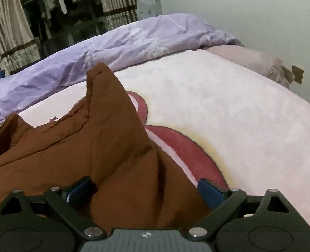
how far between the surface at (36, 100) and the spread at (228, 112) 53.7 cm
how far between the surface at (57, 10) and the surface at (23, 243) 326.8 cm
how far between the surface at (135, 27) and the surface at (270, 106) 65.8 cm
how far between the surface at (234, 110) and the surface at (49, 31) 339.0 cm
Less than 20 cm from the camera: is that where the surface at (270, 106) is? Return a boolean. False
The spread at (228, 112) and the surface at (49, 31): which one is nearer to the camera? The spread at (228, 112)
